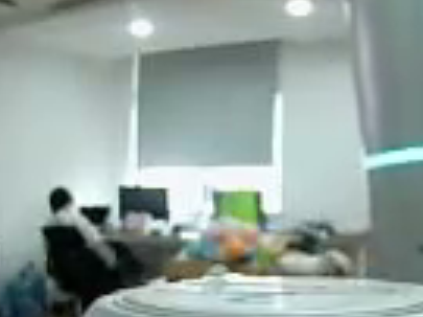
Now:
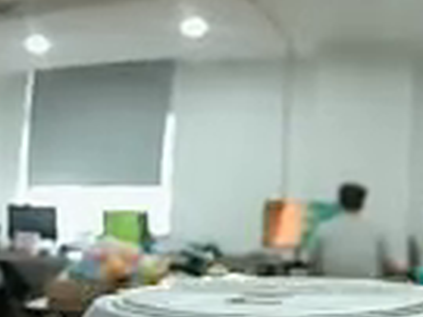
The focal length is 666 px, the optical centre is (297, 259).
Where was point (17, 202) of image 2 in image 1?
[127, 184]
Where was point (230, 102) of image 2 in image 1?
[338, 80]
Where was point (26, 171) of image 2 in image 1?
[136, 153]
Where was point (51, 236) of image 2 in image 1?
[163, 217]
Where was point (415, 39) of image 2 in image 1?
out of view
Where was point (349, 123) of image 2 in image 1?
out of view
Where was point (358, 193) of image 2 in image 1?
out of view
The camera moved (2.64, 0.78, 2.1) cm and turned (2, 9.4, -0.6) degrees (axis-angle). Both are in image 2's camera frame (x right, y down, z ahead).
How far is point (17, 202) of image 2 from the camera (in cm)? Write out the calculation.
In image 1: (127, 184)
Lens distortion: too large to triangulate
Depth ~ 545.1 cm
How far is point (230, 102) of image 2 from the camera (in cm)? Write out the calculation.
In image 1: (338, 80)
Lens distortion: too large to triangulate
Depth ~ 499.6 cm
